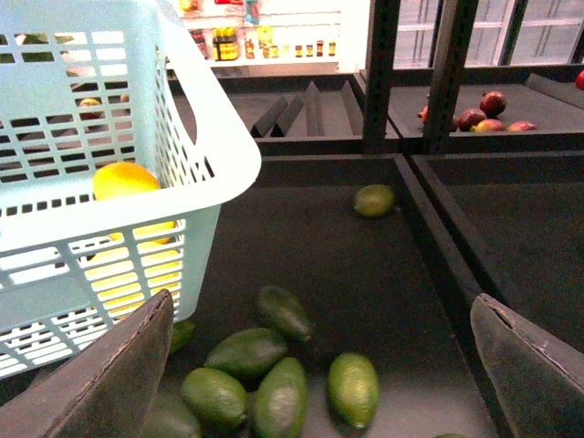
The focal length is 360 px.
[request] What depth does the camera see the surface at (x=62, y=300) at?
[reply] It's roughly 0.21 metres from the lens.
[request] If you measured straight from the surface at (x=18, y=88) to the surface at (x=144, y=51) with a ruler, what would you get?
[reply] I get 0.12 metres.
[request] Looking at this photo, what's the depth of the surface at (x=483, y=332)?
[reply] About 0.09 metres.
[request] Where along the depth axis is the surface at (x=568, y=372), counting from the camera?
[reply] 0.07 metres from the camera.
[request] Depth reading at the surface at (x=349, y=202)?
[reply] 0.83 metres or so.
